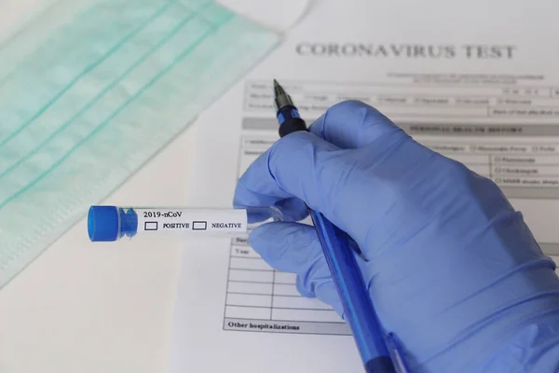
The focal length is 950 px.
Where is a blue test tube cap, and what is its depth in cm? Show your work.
Position in the image: (111, 223)
Endpoints: (88, 224), (137, 222)
Apparent size = sqrt((137 - 88)^2 + (224 - 222)^2) = 49 px
Real size ≈ 1.9 cm
Distance = focal length * real size / apparent size = 950 * 1.9 / 49 = 36.8 cm
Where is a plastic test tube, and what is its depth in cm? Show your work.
Position in the image: (171, 221)
Endpoints: (88, 223), (281, 217)
Apparent size = sqrt((281 - 88)^2 + (223 - 217)^2) = 193 px
Real size ≈ 7.7 cm
Distance = focal length * real size / apparent size = 950 * 7.7 / 193 = 37.9 cm
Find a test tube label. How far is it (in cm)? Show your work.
Position in the image: (192, 220)
Endpoints: (138, 219), (247, 221)
Apparent size = sqrt((247 - 138)^2 + (221 - 219)^2) = 109 px
Real size ≈ 4.3 cm
Distance = focal length * real size / apparent size = 950 * 4.3 / 109 = 37.5 cm
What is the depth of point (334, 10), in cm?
46.9
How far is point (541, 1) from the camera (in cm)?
46.7
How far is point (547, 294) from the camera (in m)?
0.344
